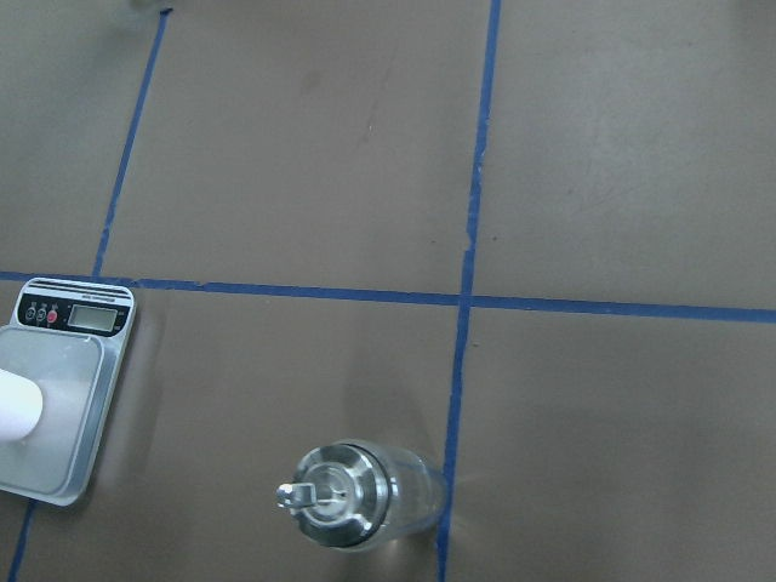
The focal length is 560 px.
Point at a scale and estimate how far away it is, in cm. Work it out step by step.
Position in the image: (66, 336)
Edge pixels: (19, 494), (78, 281)
Size in pixels = √((78 - 19)² + (494 - 281)²) = 221 px
Actual size ≈ 20.4 cm
Depth = focal length · actual size / size in pixels = 560 · 20.4 / 221 = 51.7 cm
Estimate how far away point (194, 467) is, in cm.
49.7
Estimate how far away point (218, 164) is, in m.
0.59
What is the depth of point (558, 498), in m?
0.41
